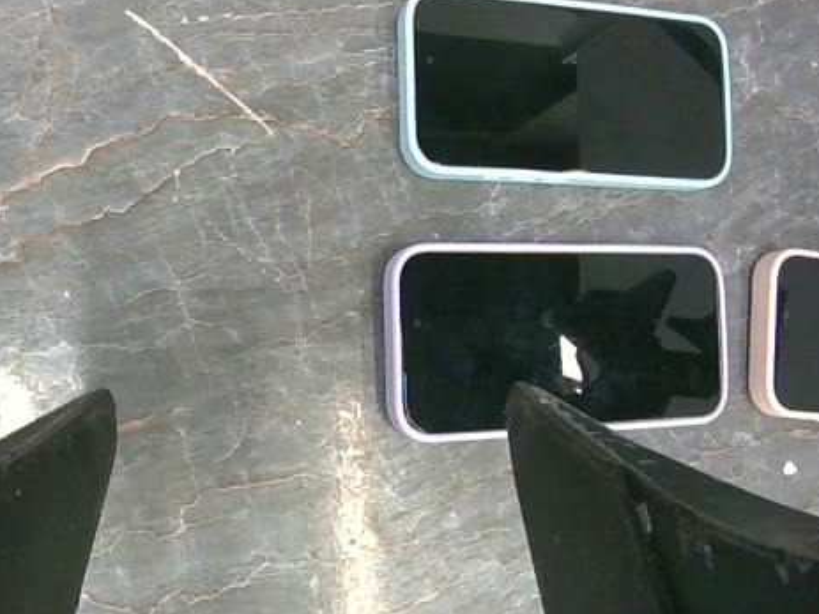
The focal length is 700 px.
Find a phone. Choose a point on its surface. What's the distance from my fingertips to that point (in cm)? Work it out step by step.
Where the fingertips would meet: pixel (310, 408), depth: about 14.9 cm
Phone: pixel (526, 89), depth: about 28.0 cm
Ahead = object depth - fingertip depth = 28.0 - 14.9 = 13.1 cm
Right of the fingertips: about 8.6 cm
Down from the fingertips: about -11.3 cm
Distance = sqrt(ahead^2 + right^2 + down^2) = sqrt(13.1^2 + 8.6^2 + (-11.3)^2) = 19.3 cm
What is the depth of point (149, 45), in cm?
25.6
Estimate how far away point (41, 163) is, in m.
0.245
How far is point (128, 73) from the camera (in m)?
0.254
